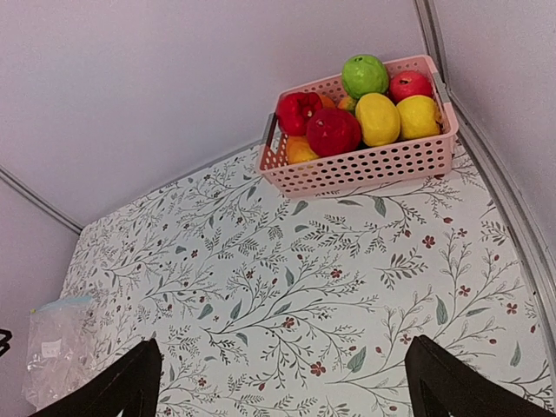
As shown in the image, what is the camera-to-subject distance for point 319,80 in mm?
501

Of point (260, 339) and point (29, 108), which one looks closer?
point (260, 339)

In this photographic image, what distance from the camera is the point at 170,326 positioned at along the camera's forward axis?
0.460 metres

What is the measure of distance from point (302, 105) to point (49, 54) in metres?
0.551

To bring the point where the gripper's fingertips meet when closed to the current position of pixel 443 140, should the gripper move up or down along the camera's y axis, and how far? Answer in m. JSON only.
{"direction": "up", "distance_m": 0.134}

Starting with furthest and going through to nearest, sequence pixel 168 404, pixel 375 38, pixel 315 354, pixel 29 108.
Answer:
1. pixel 29 108
2. pixel 375 38
3. pixel 168 404
4. pixel 315 354

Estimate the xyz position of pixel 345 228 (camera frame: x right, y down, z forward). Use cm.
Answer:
(9.3, 3.0, 41.1)

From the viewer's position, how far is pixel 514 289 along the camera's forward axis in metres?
0.251

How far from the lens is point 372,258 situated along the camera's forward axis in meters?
0.366

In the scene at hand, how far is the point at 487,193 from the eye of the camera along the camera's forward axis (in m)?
0.326

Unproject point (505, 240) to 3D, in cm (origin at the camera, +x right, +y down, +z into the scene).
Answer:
(27.4, 4.0, 28.5)

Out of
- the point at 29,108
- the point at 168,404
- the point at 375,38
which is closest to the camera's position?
the point at 168,404

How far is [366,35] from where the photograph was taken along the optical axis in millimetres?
460

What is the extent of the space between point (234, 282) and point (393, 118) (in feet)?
1.099

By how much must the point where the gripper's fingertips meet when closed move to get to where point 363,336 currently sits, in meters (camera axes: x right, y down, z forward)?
(0.097, 0.099, 0.221)

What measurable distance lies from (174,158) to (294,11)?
441 millimetres

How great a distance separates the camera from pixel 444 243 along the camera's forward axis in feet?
1.069

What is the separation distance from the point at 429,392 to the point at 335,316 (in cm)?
27.9

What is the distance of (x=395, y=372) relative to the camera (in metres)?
0.273

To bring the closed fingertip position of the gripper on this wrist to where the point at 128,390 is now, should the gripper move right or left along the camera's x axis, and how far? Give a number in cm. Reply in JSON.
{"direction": "left", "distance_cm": 4.7}

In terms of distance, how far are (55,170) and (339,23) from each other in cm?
83.9

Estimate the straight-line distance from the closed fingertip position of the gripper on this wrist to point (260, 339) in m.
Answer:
0.310

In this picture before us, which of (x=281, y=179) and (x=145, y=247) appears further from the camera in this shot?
(x=145, y=247)

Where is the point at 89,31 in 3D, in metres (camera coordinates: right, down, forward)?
(-0.368, -0.339, 0.420)

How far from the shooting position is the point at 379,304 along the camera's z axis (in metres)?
0.327

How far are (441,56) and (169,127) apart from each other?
1.923ft

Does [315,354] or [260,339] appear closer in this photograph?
[315,354]
